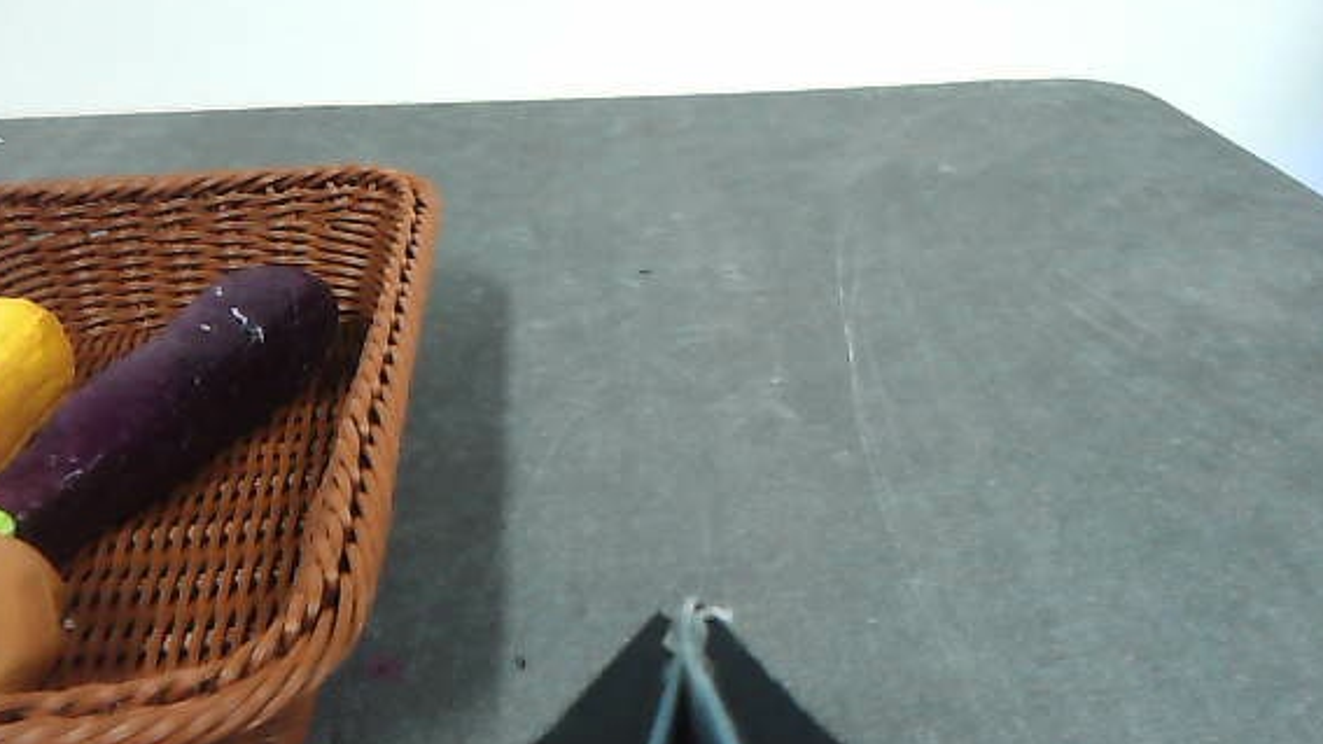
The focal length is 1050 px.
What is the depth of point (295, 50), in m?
0.681
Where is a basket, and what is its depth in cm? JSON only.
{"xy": [218, 605], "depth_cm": 28.8}
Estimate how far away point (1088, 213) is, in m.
0.556
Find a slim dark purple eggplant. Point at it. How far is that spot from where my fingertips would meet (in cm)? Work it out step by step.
Where the fingertips would meet: at (694, 635), depth ≈ 13.4 cm
Slim dark purple eggplant: at (243, 348), depth ≈ 33.5 cm
Forward = object depth - fingertip depth = 33.5 - 13.4 = 20.1 cm
Right of the fingertips ≈ -14.3 cm
Down from the fingertips ≈ -5.3 cm
Total distance = sqrt(forward^2 + right^2 + down^2) = sqrt(20.1^2 + (-14.3)^2 + (-5.3)^2) = 25.2 cm
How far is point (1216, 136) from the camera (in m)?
0.673
